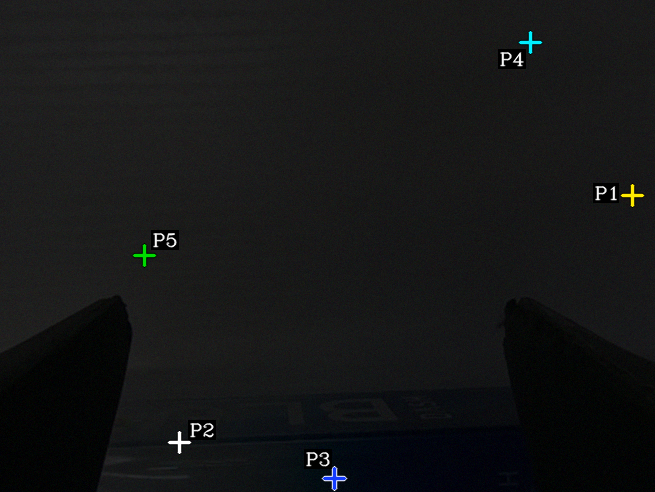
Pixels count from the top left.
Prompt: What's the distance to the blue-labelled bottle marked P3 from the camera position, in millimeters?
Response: 166 millimetres

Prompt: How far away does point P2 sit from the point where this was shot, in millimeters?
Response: 165 millimetres

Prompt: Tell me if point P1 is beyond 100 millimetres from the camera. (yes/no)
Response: Yes

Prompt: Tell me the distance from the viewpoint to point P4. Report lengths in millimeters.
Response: 230 millimetres

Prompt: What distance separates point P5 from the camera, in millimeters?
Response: 216 millimetres

